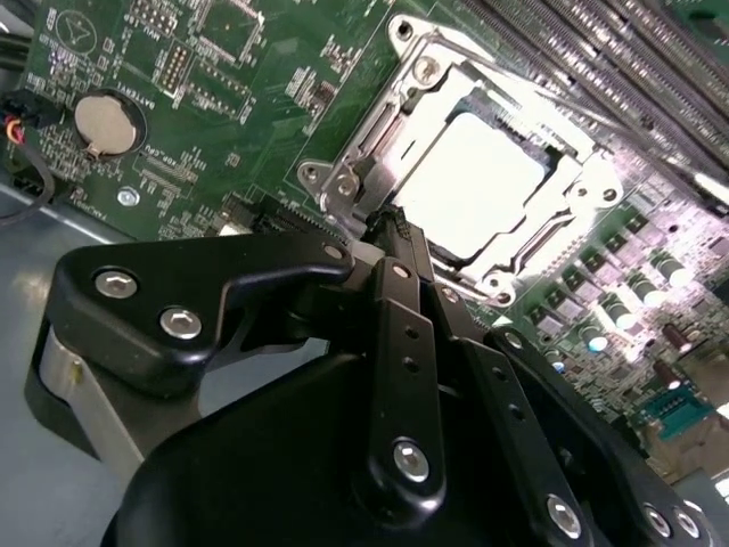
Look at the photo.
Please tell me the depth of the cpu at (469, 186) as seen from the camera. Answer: approx. 15.7 centimeters
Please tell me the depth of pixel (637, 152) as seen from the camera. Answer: approx. 15.7 centimeters
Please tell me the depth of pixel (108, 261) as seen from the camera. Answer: approx. 7.8 centimeters
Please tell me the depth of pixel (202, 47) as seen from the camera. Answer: approx. 14.4 centimeters
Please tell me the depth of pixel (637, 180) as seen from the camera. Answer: approx. 16.3 centimeters
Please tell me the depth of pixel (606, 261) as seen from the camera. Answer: approx. 17.5 centimeters
